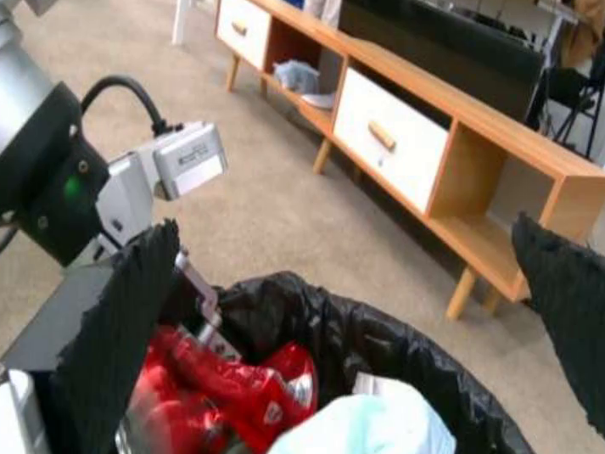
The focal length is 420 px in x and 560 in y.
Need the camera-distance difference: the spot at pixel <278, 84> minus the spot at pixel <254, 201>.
Roughly 0.45m.

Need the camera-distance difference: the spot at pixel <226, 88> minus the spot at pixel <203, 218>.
Roughly 1.00m.

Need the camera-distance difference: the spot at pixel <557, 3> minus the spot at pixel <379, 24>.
Roughly 0.58m.

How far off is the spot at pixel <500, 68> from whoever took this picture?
1.33m, roughly.

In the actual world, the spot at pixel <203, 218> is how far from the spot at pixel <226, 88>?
Estimated: 1.13m.

